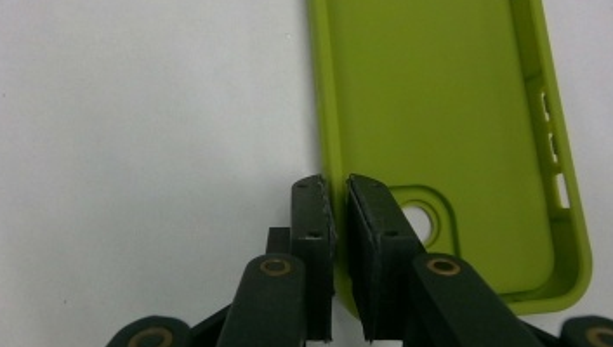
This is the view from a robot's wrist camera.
1. How far back from the lens is the lime-green phone case at (431, 106)?
Approximately 3.9 inches.
2. how far away is the surface at (355, 78) from the camera in this shot
Approximately 3.9 inches.
3. Calculate the distance from the surface at (355, 78) to the lime-green phone case at (431, 106).
Approximately 0.8 inches.
4. Is the surface at (603, 299) out past 9 inches from the camera?
No.
5. Is the surface at (544, 226) nearer than 5 inches to the camera or not?
Yes.
6. I'm trying to figure out how much farther back the surface at (610, 21) is than the surface at (542, 75). Any idea?
Approximately 1.7 inches.
7. Which is the more faraway one, the surface at (414, 59) or the surface at (596, 75)?
The surface at (596, 75).
8. What distance separates the surface at (603, 299) from the surface at (544, 226)?
Approximately 2.0 inches.
